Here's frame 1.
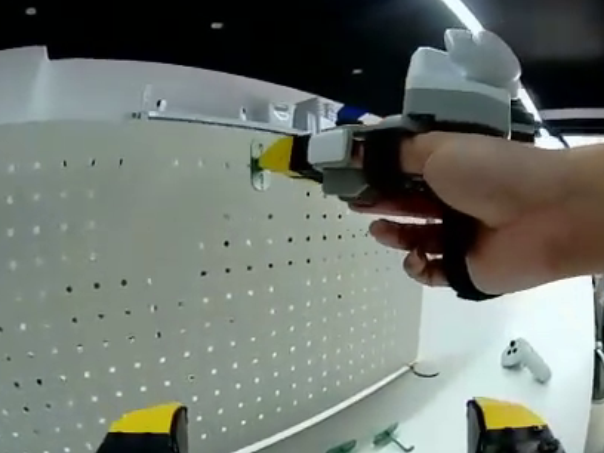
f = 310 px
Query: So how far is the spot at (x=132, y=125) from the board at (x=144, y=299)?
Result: I get 154 mm.
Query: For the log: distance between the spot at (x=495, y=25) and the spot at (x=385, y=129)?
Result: Around 3279 mm.
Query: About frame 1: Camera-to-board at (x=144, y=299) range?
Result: I'd estimate 248 mm.
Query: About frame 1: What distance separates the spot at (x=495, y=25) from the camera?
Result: 2134 mm, roughly.
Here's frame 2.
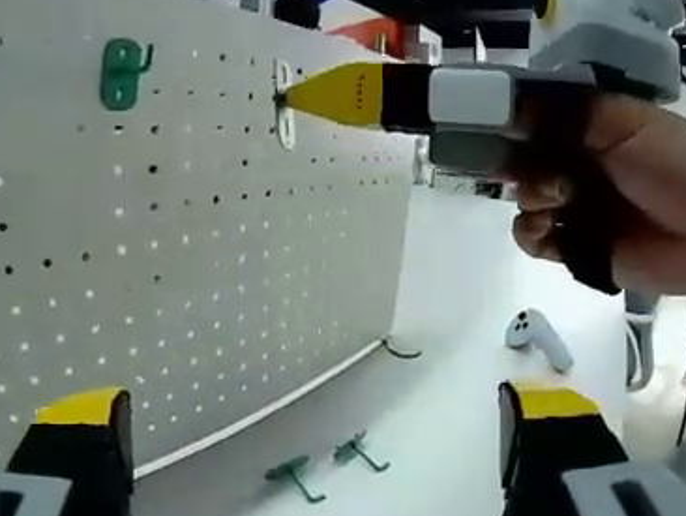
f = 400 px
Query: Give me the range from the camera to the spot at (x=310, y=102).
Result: Its depth is about 163 mm.
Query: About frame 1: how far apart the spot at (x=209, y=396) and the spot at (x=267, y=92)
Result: Just about 3244 mm.
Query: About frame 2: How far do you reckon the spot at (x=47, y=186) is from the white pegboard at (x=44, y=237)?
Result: roughly 30 mm
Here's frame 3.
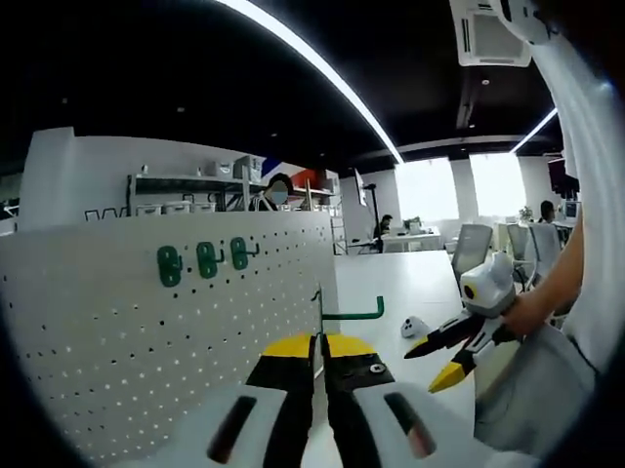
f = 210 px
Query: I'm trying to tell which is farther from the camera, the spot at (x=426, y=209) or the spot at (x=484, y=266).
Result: The spot at (x=426, y=209), by depth.
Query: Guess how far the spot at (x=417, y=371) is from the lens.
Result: The depth is 348 mm.
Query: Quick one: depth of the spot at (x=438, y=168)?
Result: 4737 mm from the camera.
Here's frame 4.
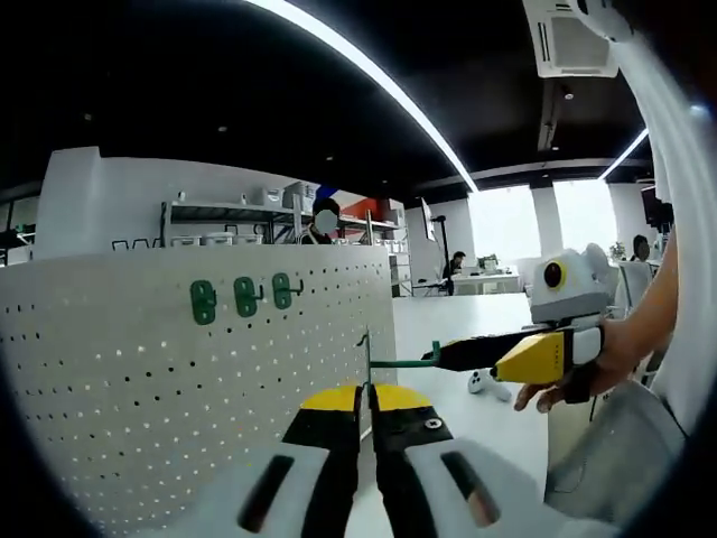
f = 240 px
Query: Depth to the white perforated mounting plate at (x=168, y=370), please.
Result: Depth: 157 mm.
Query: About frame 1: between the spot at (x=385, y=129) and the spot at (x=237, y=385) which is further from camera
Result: The spot at (x=237, y=385) is more distant.
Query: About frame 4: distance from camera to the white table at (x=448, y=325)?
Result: 1108 mm from the camera.
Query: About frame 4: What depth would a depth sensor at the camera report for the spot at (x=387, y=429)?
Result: About 64 mm from the camera.
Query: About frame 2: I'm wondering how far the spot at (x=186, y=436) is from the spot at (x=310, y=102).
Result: Just about 300 mm.
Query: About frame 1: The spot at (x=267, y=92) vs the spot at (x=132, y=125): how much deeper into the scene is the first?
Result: 2856 mm.
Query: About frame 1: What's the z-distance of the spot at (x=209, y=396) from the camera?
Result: Somewhere near 283 mm.
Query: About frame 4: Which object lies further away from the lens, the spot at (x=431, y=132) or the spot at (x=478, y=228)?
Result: The spot at (x=478, y=228) lies farther out.
